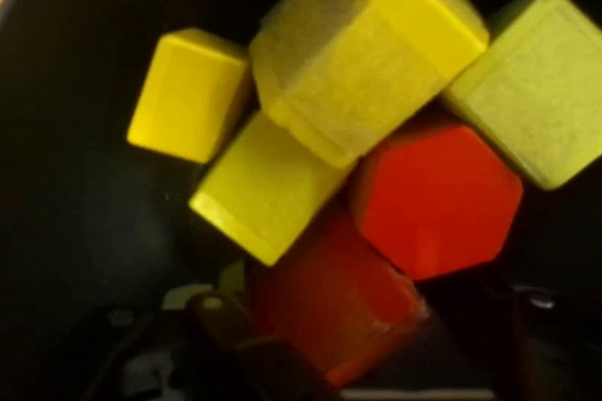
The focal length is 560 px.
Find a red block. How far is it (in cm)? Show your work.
Position in the image: (436, 192)
Edges: (384, 254), (489, 148)
Size in the image = sqrt((489 - 384)**2 + (254 - 148)**2) = 149 px
Actual size ~ 3.1 cm
Distance from the camera = focal length * actual size / size in the image = 560 * 3.1 / 149 = 11.7 cm
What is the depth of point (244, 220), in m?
0.125
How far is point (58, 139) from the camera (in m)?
0.117
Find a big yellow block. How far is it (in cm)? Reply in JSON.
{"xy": [554, 95], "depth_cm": 10.7}
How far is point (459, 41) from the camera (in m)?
0.099
